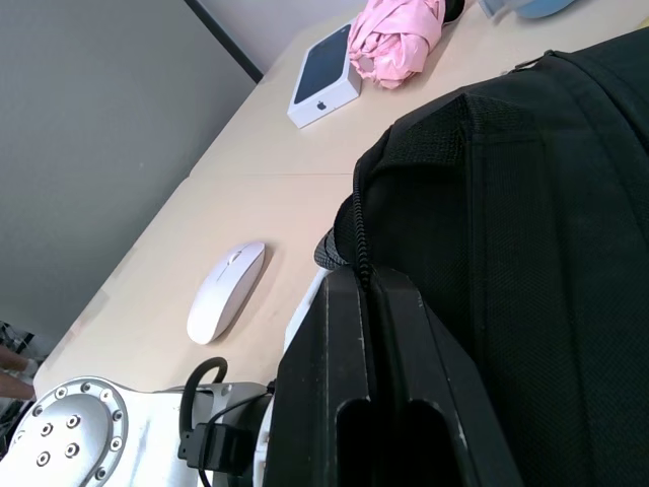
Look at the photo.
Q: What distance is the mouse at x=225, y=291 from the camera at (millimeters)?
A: 365
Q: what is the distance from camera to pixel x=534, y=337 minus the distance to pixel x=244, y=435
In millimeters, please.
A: -85
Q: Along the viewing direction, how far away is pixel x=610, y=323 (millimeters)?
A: 88
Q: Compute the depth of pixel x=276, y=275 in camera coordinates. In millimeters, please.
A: 367
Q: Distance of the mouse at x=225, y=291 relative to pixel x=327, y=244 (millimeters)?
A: 253
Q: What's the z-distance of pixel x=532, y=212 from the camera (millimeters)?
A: 100
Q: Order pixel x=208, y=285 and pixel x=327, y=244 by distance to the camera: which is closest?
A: pixel x=327, y=244
